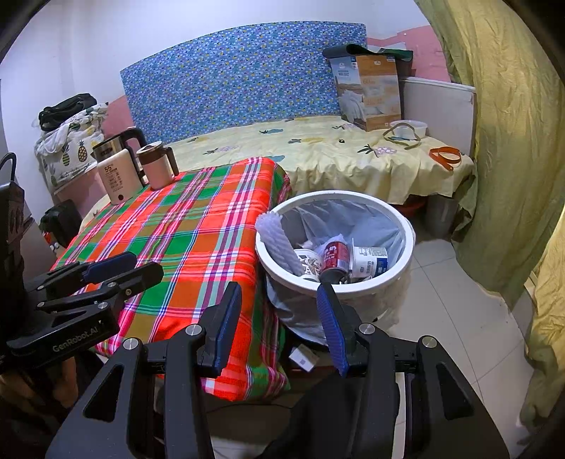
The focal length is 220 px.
[request] Less than 100mm from the camera: is that where the spot at (170, 278) is?
[reply] No.
[request] Depth comparison between the spot at (453, 208) and the spot at (322, 260): which is farther?
[reply] Looks like the spot at (453, 208).
[request] What distance is the spot at (168, 127) from the camera at?
[reply] 1425mm.
